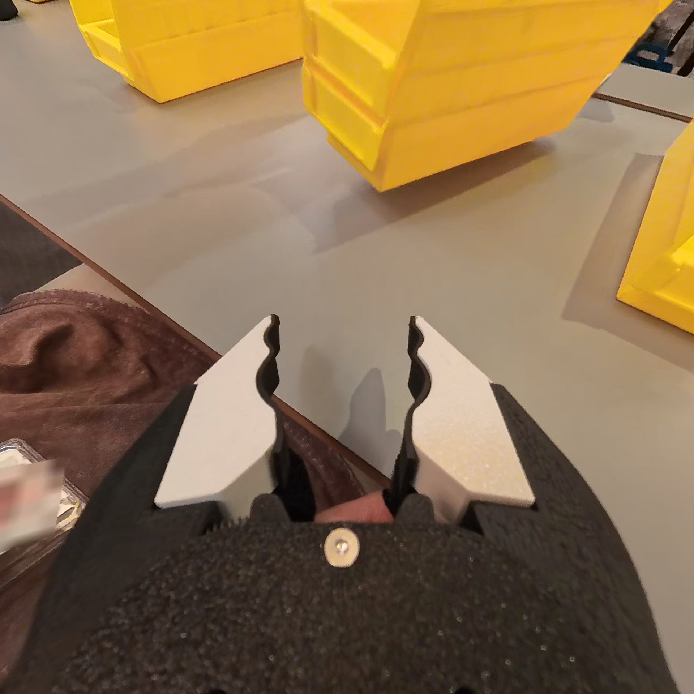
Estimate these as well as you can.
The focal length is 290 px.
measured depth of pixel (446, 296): 21.3 cm
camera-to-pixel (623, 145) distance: 33.5 cm
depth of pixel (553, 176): 29.7 cm
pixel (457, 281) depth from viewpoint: 22.1 cm
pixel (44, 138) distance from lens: 30.2 cm
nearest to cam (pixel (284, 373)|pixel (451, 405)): Pixel (451, 405)
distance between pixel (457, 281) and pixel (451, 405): 16.2 cm
